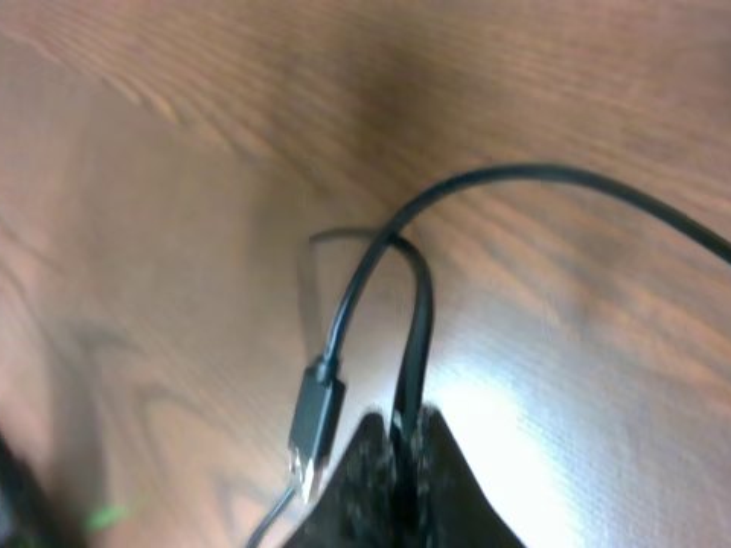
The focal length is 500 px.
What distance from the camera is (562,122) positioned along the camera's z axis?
0.246 m

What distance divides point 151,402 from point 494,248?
30.7cm

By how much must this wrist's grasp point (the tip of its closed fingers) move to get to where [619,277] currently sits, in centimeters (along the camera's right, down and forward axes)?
(11.5, -3.3, 13.2)

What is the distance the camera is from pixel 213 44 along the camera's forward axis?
1.294ft

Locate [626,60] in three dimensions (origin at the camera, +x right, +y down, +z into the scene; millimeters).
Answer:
(126, -104, 231)

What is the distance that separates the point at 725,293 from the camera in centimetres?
20.4

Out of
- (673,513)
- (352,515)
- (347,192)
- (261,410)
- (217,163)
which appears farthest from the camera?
(217,163)

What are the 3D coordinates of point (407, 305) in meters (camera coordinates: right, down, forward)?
(0.025, 0.018, 0.287)

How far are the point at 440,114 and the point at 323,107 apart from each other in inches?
3.46

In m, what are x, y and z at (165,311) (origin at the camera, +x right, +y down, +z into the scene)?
(-0.161, 0.030, 0.406)

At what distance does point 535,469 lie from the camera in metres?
0.242

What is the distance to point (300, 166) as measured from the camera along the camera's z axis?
0.338 m

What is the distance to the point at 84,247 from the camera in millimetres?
476

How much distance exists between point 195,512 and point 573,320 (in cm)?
30.7

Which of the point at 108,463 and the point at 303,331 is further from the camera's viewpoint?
the point at 108,463

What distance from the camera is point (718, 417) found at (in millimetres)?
203

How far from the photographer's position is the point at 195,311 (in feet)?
1.265

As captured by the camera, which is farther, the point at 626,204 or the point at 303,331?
the point at 303,331

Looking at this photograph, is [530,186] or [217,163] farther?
[217,163]

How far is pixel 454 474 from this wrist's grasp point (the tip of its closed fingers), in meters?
0.029

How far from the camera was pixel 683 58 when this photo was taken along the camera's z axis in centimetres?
21.8

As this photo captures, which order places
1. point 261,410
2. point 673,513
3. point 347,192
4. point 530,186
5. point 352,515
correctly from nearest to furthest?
1. point 352,515
2. point 673,513
3. point 530,186
4. point 347,192
5. point 261,410

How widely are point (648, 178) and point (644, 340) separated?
7.5 cm

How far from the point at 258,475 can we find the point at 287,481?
0.085ft

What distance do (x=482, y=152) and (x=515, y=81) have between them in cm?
4.1

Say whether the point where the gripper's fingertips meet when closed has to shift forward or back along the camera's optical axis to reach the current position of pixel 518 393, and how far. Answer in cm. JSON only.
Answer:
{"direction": "forward", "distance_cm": 15.4}

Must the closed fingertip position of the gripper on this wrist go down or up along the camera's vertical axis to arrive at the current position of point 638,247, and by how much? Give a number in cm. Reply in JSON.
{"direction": "up", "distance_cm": 4.7}
